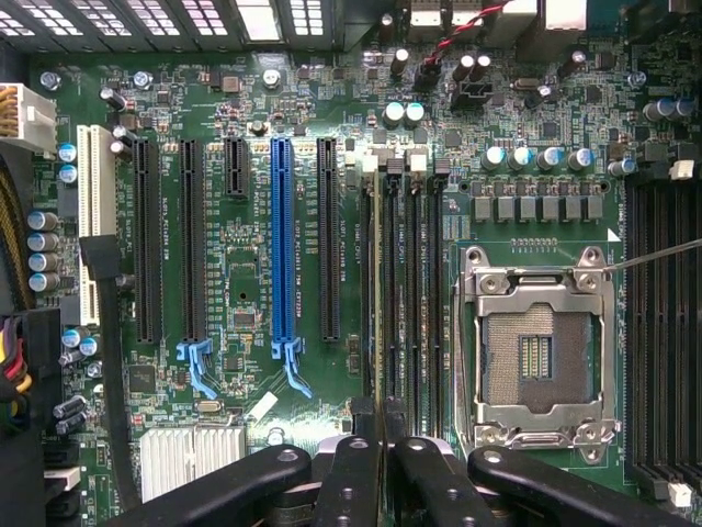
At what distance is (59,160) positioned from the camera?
197 millimetres

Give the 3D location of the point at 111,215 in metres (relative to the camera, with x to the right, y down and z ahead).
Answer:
(-0.107, -0.024, 0.192)

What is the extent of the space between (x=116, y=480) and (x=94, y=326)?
0.233 ft

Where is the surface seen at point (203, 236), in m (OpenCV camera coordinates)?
(-0.067, -0.015, 0.198)

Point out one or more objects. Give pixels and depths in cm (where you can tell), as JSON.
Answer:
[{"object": "ram", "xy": [377, 287]}, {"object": "bare processor socket", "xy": [536, 350], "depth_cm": 20.0}, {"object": "motherboard", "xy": [247, 276], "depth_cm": 20.0}]

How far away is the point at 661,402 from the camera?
20.3 cm

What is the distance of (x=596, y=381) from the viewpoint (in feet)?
0.662

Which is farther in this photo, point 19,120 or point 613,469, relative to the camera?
point 613,469

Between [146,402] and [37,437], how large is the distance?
1.65 inches

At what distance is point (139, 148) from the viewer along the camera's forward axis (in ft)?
0.623

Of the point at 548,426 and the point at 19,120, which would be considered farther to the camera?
the point at 548,426

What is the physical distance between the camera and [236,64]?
0.198 metres

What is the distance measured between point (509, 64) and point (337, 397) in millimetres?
176

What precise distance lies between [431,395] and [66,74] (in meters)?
0.224

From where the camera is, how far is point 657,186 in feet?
0.641

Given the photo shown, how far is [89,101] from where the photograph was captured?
197mm

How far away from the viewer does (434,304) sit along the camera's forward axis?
199mm
